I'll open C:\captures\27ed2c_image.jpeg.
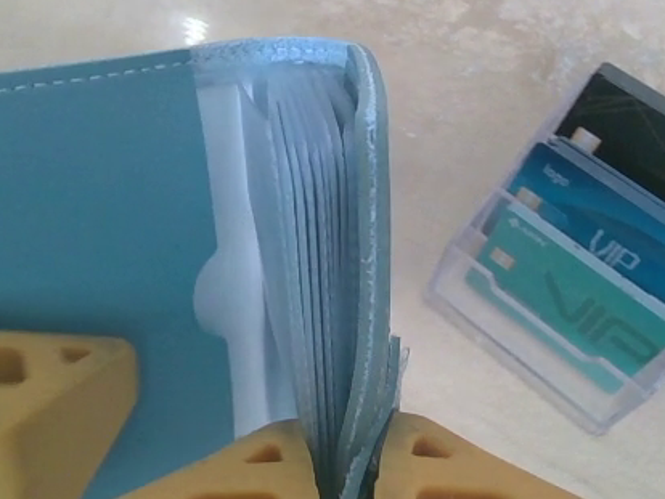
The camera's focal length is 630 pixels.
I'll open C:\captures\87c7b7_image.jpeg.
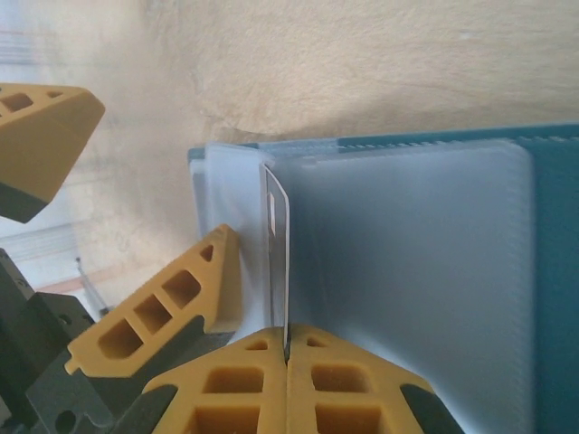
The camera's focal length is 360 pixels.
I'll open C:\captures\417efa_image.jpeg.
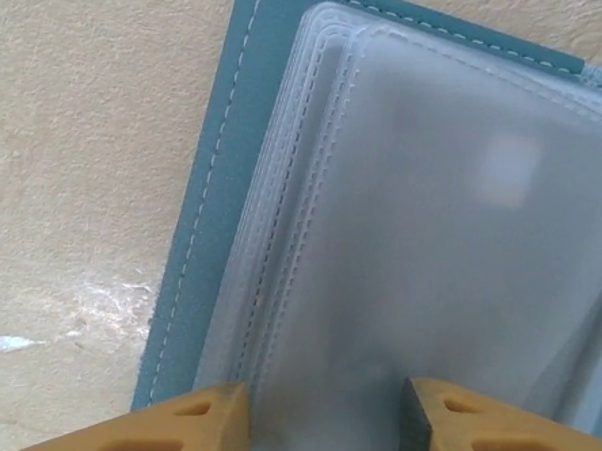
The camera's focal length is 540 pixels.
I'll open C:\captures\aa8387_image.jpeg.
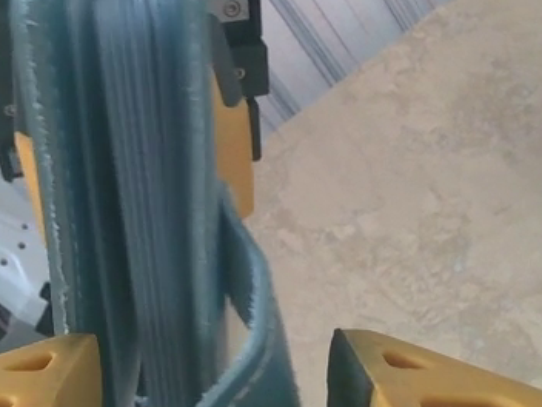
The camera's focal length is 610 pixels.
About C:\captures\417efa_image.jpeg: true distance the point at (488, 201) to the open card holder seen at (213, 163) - 50 millimetres
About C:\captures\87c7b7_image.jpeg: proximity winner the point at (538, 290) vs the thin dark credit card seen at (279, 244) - the point at (538, 290)
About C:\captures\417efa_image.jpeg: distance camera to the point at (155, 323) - 106 millimetres
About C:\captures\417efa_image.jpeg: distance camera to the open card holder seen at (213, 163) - 99 millimetres
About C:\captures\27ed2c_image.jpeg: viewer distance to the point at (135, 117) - 112 millimetres
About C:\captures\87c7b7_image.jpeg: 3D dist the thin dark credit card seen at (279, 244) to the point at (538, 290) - 79 millimetres
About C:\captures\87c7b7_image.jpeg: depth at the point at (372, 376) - 67 millimetres
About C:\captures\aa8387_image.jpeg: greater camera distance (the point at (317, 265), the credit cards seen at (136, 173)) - the point at (317, 265)
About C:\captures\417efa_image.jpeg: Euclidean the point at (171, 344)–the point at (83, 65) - 55 millimetres
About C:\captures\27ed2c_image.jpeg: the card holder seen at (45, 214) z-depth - 114 millimetres
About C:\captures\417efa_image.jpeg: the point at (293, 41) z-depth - 93 millimetres
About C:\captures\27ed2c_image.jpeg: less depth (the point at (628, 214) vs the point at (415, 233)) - the point at (628, 214)
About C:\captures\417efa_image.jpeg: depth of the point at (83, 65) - 99 millimetres
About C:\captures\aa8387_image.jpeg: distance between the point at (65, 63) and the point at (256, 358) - 46 millimetres
